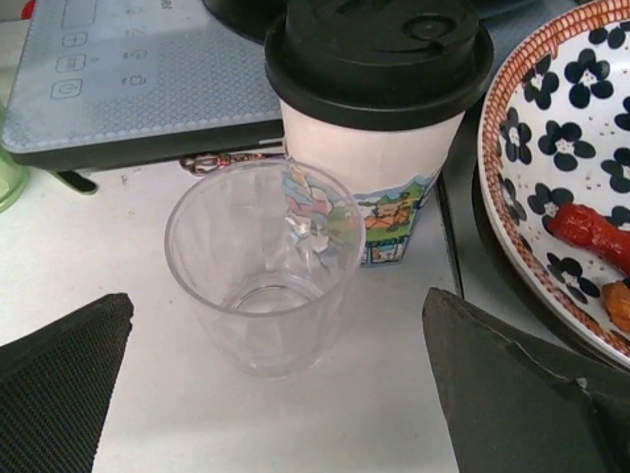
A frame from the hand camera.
the spot at (183, 243) or the spot at (106, 391) farther away - The spot at (183, 243).
the spot at (212, 108) camera distance - 27.5 centimeters.
the spot at (494, 413) observed depth - 10.3 centimeters.
deeper object, the spot at (241, 112) vs the spot at (374, 148) - The spot at (241, 112).
the spot at (244, 20) camera range - 31.6 centimeters.
